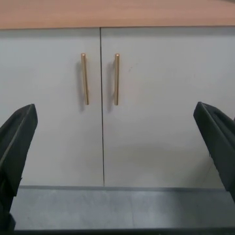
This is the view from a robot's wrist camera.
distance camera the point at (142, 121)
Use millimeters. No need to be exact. 653
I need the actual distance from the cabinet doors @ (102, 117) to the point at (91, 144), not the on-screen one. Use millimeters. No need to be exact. 122
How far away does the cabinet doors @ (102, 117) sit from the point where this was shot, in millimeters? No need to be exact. 636
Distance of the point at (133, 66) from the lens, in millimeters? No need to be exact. 529
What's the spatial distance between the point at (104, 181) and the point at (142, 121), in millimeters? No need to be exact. 345
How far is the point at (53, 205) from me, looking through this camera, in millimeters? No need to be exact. 929
